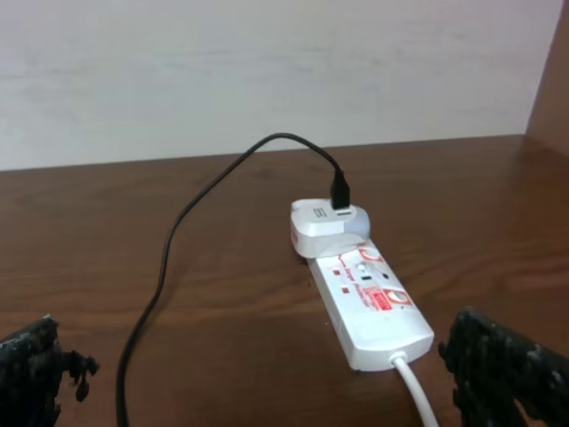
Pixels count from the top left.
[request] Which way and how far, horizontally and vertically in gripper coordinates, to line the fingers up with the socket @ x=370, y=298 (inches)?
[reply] The gripper should go 3.9 in right and 4.6 in down.
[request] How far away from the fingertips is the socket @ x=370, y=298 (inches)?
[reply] Something like 9.2 in.
